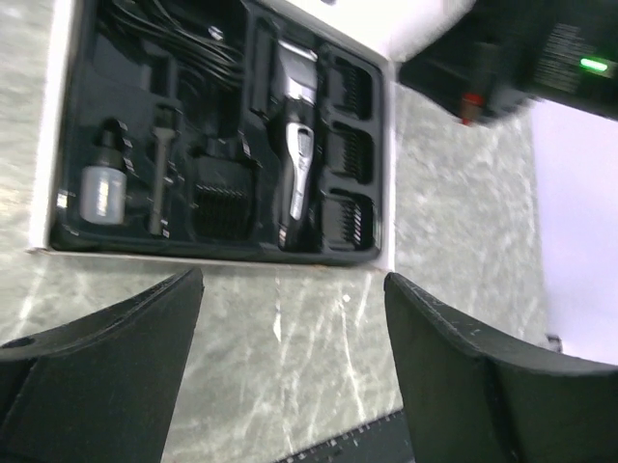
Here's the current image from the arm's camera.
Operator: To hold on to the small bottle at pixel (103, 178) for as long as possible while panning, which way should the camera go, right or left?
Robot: left
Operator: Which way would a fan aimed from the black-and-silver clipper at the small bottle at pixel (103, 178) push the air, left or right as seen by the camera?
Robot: left
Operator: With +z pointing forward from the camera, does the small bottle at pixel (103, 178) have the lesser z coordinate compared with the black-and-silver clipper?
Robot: yes
